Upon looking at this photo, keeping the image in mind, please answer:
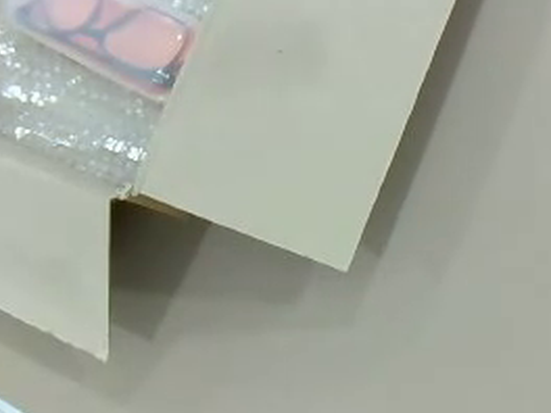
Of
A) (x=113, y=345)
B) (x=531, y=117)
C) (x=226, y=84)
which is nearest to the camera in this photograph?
(x=226, y=84)

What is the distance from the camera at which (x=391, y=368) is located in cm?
46.1

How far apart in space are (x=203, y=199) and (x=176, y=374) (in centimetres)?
14.2

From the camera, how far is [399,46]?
0.437 metres

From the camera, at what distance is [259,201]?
42.4cm

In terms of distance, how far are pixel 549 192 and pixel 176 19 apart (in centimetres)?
27.8

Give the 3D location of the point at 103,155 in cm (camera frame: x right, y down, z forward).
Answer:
(-12.1, -3.7, 52.2)

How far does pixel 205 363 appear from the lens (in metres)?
0.491

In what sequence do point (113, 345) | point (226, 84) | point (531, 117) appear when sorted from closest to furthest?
point (226, 84), point (531, 117), point (113, 345)

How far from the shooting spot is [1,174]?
43.0cm

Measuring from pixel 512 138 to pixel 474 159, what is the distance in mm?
28

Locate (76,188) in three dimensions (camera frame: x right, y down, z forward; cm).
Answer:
(-11.1, -1.1, 41.1)

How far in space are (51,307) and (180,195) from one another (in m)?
0.125

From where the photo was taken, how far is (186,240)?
1.655ft

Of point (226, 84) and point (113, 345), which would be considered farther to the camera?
point (113, 345)

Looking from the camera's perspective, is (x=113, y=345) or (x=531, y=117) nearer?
(x=531, y=117)

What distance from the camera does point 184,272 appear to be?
1.647 ft

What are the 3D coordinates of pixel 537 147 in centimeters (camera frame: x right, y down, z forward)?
(16.4, -3.9, 45.6)

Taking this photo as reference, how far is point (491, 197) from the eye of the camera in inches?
18.09

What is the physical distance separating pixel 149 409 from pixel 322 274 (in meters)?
0.151

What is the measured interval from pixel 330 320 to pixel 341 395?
0.159 feet

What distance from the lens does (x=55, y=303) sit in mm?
464
